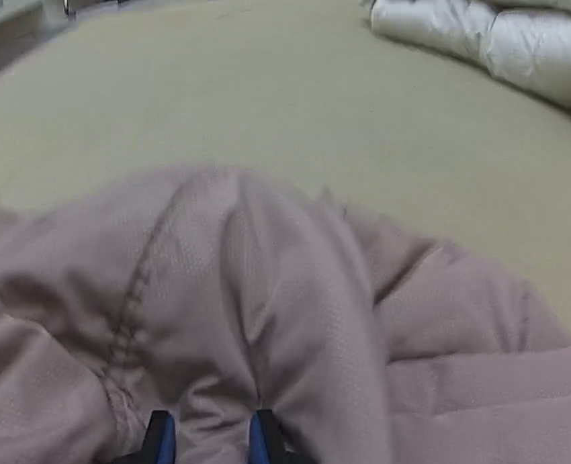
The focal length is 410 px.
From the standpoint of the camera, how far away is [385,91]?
1.569 feet

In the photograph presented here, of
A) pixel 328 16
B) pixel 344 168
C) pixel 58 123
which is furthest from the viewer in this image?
pixel 328 16

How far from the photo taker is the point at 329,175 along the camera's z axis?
1.079ft

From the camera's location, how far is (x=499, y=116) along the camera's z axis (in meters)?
0.44

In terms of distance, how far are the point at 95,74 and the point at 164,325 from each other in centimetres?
62.7

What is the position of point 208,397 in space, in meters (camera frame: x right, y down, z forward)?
(-0.024, 0.054, 0.126)

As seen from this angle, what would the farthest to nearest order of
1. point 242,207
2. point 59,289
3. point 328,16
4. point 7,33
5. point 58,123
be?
point 7,33 → point 328,16 → point 58,123 → point 242,207 → point 59,289

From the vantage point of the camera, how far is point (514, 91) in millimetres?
522

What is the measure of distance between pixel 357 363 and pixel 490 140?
0.37 metres

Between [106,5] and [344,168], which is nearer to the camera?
[344,168]

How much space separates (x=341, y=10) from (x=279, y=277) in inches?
37.35

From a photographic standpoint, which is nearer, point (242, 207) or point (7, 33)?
point (242, 207)

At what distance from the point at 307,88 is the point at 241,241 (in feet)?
1.25

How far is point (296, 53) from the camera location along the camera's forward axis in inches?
23.70

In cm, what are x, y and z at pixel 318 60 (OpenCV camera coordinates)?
(5.5, -25.3, 57.1)

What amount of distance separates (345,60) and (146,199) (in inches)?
19.85

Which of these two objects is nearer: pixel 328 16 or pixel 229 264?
pixel 229 264

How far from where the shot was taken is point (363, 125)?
1.314 feet

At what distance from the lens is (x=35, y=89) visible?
60.8 centimetres

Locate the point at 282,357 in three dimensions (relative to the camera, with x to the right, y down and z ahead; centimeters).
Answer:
(0.0, 3.7, 11.9)

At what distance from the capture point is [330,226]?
17.3 cm

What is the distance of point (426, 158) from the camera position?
0.35m

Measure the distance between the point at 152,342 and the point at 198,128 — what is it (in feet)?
1.03
